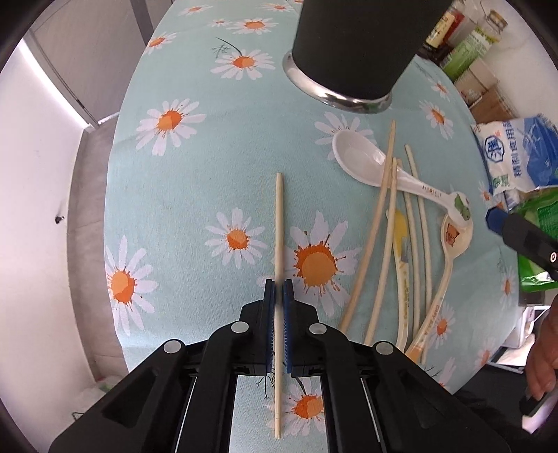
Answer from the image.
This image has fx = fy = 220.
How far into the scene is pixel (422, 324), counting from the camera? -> From the viewpoint of this photo, pixel (422, 324) is 127 mm away.
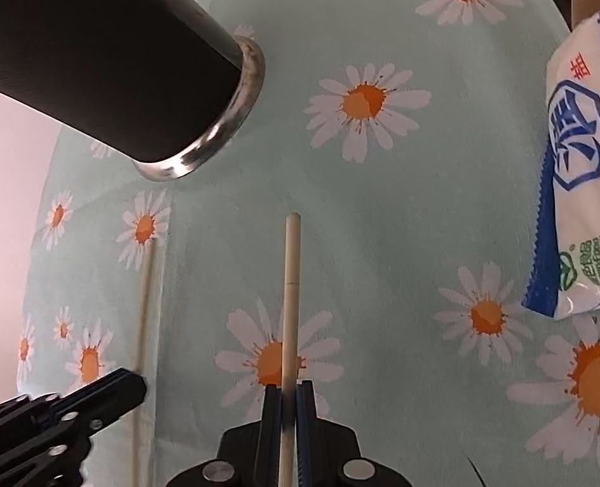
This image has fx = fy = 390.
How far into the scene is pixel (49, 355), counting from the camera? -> From the viewpoint of this photo, pixel (49, 355) is 268 mm away.
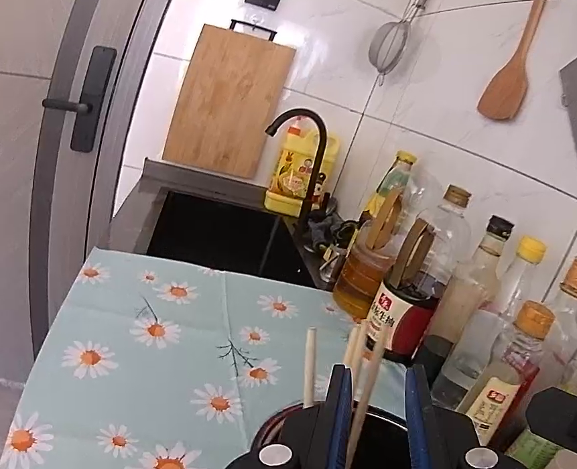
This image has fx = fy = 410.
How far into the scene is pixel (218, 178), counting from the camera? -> From the viewpoint of this photo, pixel (218, 178) is 1088 mm away.
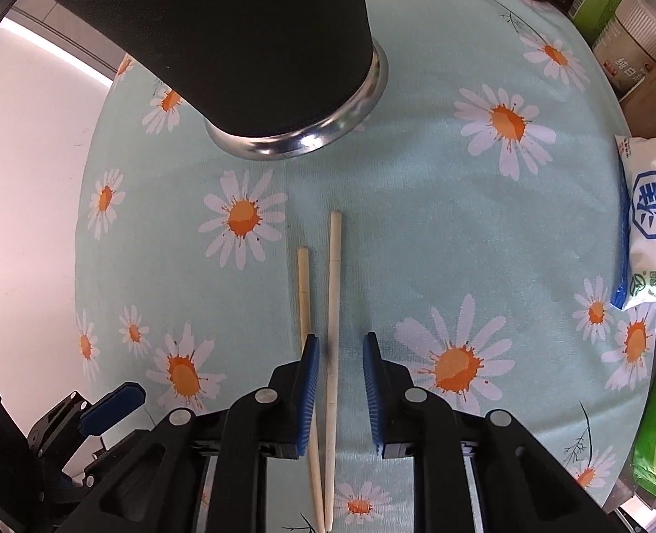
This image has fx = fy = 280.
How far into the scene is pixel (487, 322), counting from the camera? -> From the viewpoint of this photo, pixel (487, 322) is 116 mm away.
